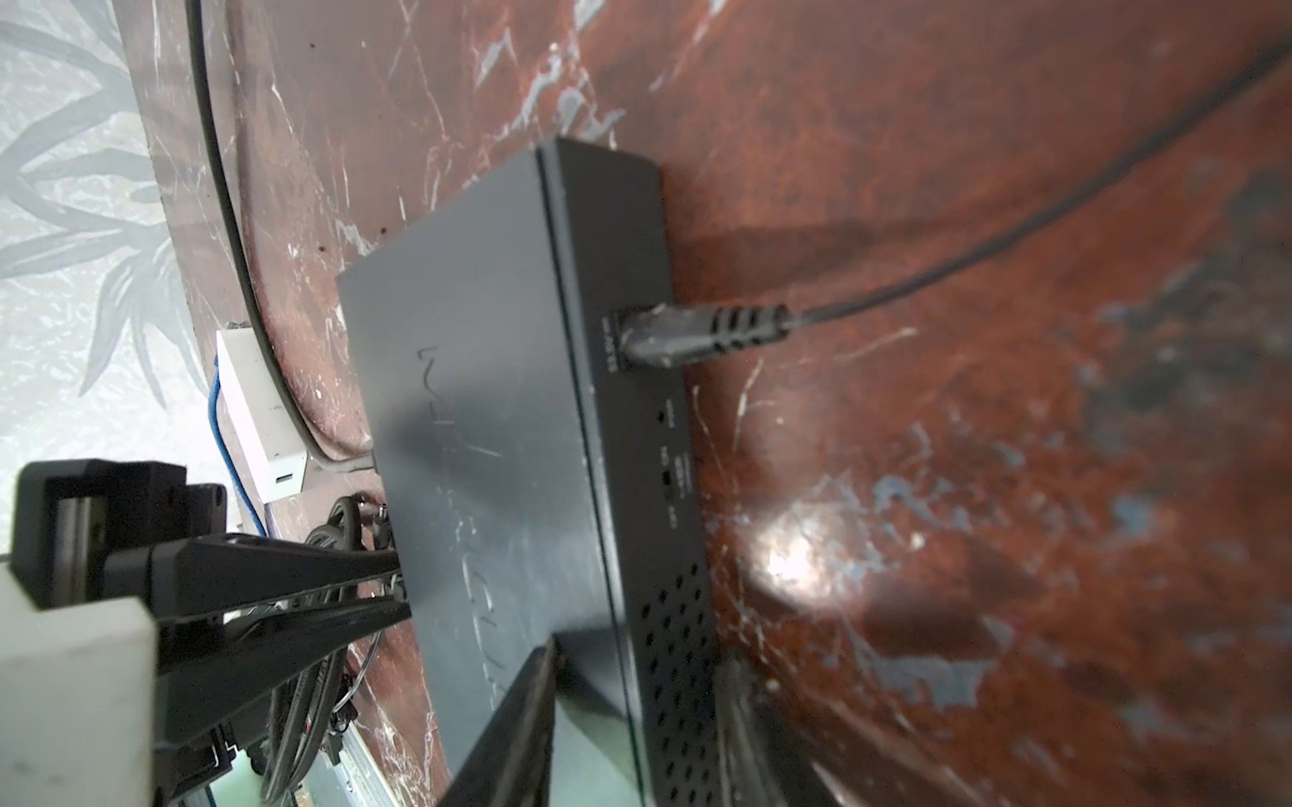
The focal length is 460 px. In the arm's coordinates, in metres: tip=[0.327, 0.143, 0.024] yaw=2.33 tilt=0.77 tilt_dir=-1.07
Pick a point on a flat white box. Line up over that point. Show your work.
Flat white box: at (262, 419)
Spot straight below the gripper: (625, 667)
Error right in the picture ≈ -0.311 m
Error up in the picture ≈ -0.015 m, ignoring height (the point only appears above the landing spot because of the viewpoint)
Picture right, in the arm's axes = (cos(yaw), sin(yaw)) = (cos(2.33), sin(2.33)) = (-0.688, 0.725)
Picture up, in the arm's axes = (-sin(yaw), cos(yaw)) = (-0.725, -0.688)
Move = error right × picture right + error up × picture up = -0.311 × (-0.688, 0.725) + (-0.015) × (-0.725, -0.688) = (0.225, -0.215) m
New position = tip + move = (0.327, 0.143) + (0.225, -0.215) = (0.552, -0.072) m
Length of the move = √(0.225² + (-0.215)²) = 0.311 m
Lined up before moving (within 0.02 m)? 0.311 ≥ 0.02, so no
